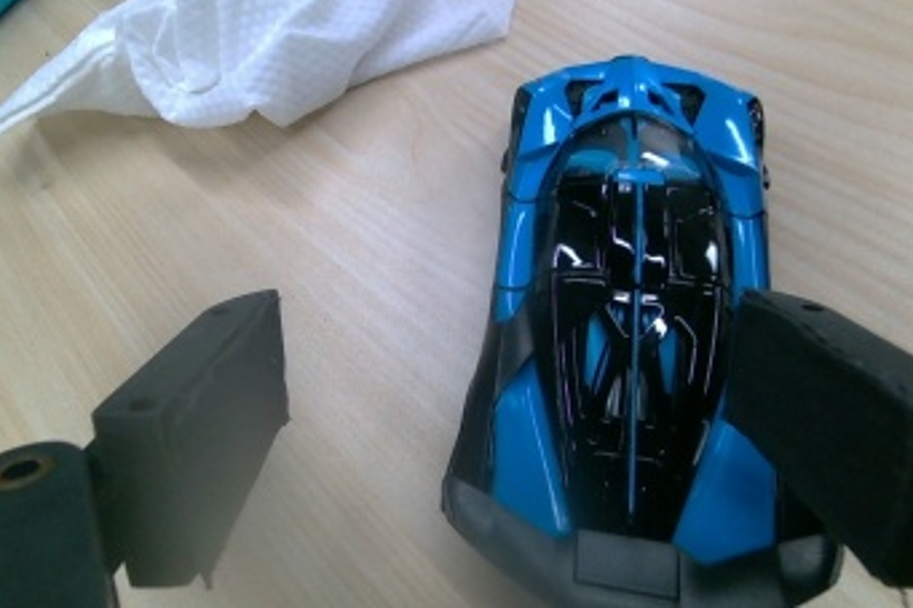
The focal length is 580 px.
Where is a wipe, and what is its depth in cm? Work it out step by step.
Pixel: (239, 38)
Edge pixels: (55, 56), (506, 28)
Apparent size = √((506 - 55)² + (56 - 28)²) = 452 px
Physical size ≈ 15.2 cm
Distance = focal length × physical size / apparent size = 580 × 15.2 / 452 = 19.5 cm
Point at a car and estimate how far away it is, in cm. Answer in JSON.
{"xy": [614, 494], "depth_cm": 10.9}
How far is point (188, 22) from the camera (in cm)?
17.9
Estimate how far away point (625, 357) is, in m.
0.117
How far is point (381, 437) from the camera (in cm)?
14.8
